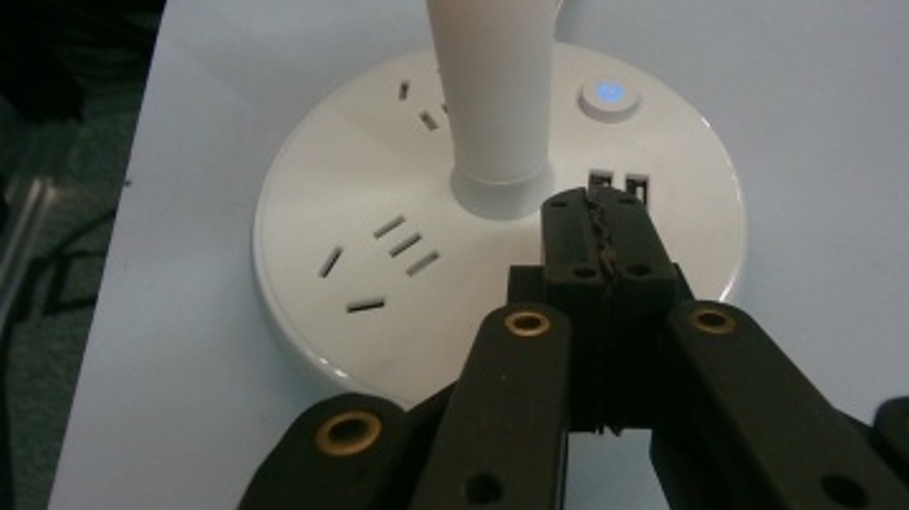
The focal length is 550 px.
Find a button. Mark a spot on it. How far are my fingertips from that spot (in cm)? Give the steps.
Where the fingertips would meet: at (585, 248), depth ≈ 11.2 cm
Button: at (607, 94), depth ≈ 14.2 cm
Ahead = object depth - fingertip depth = 14.2 - 11.2 = 3.0 cm
Right of the fingertips ≈ 0.9 cm
Down from the fingertips ≈ -3.8 cm
Total distance = √(ahead² + right² + down²) = √(3.0² + 0.9² + (-3.8)²) = 4.9 cm
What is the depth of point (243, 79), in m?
0.194
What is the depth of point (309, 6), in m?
0.221
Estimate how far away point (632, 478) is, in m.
0.116
